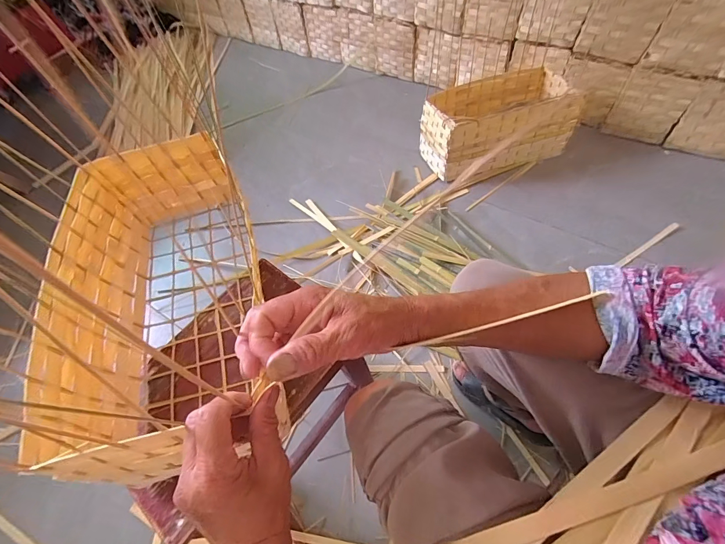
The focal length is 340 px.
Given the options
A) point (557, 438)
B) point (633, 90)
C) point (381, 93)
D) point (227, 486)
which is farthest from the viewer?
point (381, 93)

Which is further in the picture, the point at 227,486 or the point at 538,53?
the point at 538,53

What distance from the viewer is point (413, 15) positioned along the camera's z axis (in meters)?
1.288

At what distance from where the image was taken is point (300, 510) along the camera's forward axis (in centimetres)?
69.8

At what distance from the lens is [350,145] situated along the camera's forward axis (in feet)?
4.355

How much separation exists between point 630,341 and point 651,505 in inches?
5.20

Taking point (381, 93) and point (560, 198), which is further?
point (381, 93)

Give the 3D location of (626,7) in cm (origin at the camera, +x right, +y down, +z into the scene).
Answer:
(71.8, -71.8, 93.5)

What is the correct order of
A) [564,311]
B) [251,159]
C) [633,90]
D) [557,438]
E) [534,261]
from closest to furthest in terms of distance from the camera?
1. [564,311]
2. [557,438]
3. [534,261]
4. [633,90]
5. [251,159]

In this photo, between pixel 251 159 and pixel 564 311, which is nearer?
pixel 564 311

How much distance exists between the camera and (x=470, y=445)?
13.66 inches

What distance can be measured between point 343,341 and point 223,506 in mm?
137

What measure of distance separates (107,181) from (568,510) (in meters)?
0.705

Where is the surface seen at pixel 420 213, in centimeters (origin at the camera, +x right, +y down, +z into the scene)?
(17.7, -17.9, 104.7)

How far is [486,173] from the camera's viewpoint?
1128mm

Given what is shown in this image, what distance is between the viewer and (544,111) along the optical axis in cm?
100.8

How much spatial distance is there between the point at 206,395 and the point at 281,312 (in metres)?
0.275

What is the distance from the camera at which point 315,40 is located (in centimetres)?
161.5

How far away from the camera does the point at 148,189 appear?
0.571 m

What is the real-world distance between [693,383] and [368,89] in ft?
4.952

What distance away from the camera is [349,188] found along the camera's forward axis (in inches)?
46.28

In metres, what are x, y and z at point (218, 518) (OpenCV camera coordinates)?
(-0.098, 0.168, 0.234)

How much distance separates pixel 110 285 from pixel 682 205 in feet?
4.590
